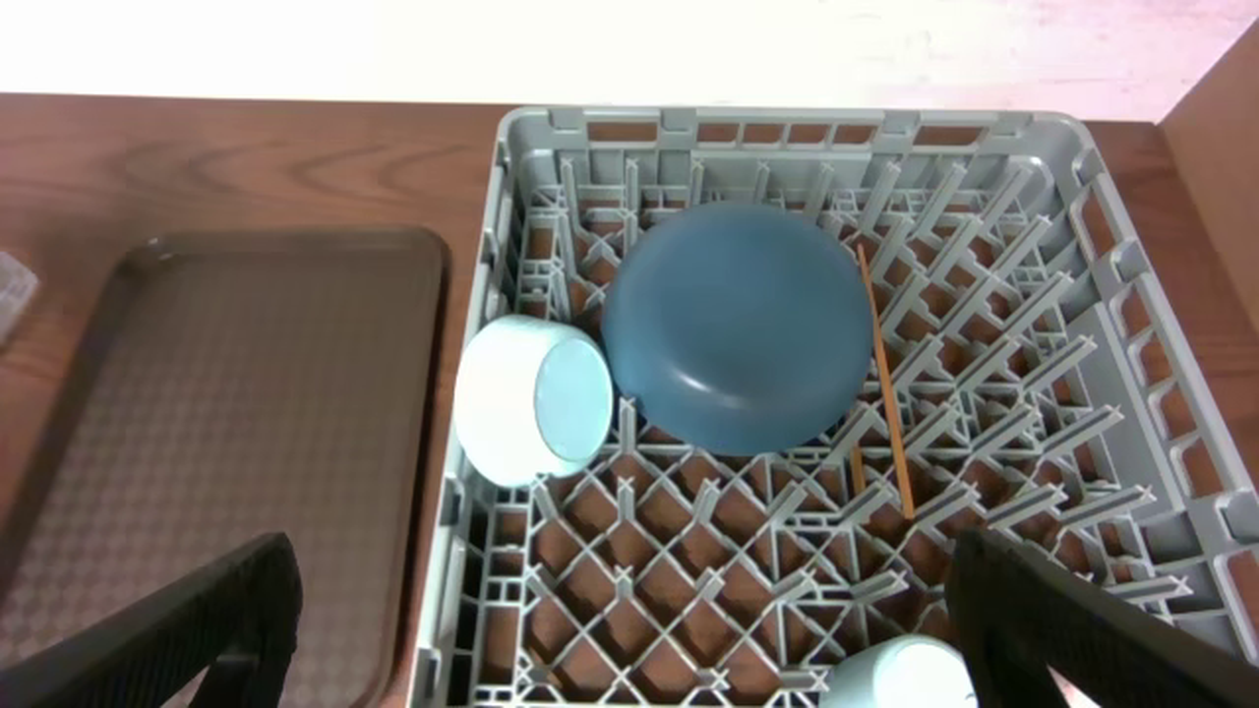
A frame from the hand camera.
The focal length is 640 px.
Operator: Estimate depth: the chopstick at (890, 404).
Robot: The camera is 0.49 metres from the chopstick at (890, 404).
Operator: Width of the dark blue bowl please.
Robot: About 0.18 metres, judging by the image.
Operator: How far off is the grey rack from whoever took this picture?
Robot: Close to 0.45 metres.
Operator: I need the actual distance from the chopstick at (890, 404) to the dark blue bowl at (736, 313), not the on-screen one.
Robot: Looks like 0.15 metres.
